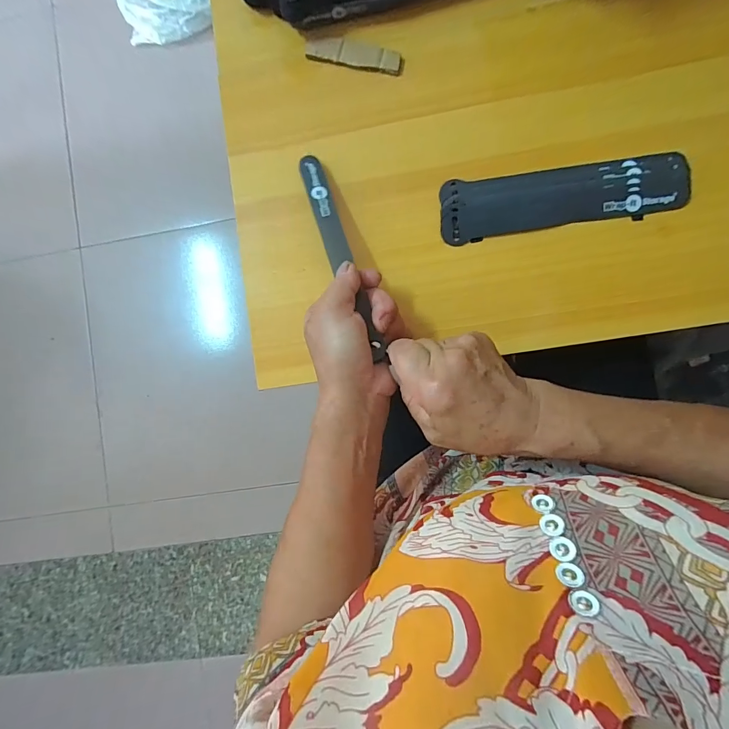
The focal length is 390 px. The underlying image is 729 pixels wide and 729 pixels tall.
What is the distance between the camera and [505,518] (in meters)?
0.22

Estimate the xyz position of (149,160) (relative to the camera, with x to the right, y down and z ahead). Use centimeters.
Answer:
(-54.9, -52.0, 100.3)

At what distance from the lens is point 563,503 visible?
0.21 meters

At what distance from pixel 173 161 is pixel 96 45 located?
31.0 cm

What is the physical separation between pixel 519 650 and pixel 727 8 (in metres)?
0.50

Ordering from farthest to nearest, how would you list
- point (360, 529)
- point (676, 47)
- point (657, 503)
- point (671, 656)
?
point (676, 47) → point (360, 529) → point (657, 503) → point (671, 656)

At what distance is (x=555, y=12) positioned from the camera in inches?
13.44

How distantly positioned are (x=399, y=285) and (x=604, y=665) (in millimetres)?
277

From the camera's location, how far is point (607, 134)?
0.33m

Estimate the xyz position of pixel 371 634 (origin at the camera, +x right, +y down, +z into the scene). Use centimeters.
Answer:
(0.4, 13.1, 19.1)

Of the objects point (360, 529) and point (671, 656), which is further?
point (360, 529)

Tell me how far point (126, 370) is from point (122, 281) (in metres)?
0.20

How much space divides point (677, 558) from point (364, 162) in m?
0.35

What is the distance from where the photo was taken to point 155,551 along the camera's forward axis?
0.90 meters

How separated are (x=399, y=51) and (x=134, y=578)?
1093 millimetres

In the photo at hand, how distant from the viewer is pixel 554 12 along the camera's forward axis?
0.34m

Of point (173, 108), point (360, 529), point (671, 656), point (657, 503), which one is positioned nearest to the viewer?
point (671, 656)

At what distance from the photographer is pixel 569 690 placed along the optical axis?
0.15 metres

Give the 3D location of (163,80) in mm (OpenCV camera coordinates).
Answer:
(-489, -693, 958)

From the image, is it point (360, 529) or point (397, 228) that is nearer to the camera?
point (360, 529)

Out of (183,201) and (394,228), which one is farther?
(183,201)

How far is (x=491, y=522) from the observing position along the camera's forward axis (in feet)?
0.71

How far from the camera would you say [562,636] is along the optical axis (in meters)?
0.17
